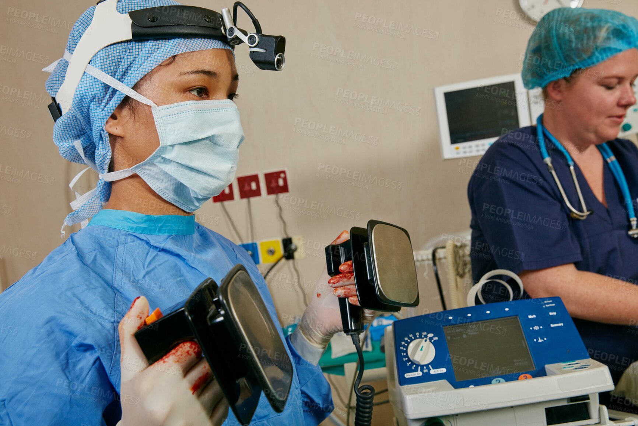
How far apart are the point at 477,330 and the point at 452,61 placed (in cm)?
161

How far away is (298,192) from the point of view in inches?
93.3

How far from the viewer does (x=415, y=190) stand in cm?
229

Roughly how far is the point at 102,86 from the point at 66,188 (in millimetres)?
1867

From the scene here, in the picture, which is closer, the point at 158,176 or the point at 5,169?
the point at 158,176

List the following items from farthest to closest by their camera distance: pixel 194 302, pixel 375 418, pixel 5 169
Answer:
pixel 5 169
pixel 375 418
pixel 194 302

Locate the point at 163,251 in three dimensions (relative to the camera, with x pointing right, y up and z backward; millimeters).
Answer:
(-298, -73, -910)

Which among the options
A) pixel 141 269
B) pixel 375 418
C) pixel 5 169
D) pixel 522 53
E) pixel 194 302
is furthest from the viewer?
pixel 5 169

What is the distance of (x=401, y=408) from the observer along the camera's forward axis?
90cm

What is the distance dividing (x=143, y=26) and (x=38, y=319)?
1.85 ft

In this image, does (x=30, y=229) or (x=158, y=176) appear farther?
(x=30, y=229)

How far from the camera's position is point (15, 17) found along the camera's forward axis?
97.5 inches

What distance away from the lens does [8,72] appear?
250cm

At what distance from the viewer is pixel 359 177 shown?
7.62 feet

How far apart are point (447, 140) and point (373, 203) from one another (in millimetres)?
455

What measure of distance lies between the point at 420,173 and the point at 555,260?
1.12 metres

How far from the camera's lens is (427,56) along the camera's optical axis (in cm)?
224

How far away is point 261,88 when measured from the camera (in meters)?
2.34

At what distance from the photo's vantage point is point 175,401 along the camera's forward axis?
584mm

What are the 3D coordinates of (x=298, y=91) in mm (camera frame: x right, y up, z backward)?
(-98, 594, -2322)

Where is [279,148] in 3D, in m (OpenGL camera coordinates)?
(-0.20, 0.32, -2.37)

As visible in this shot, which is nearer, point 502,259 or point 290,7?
point 502,259

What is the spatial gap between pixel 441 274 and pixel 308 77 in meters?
1.14
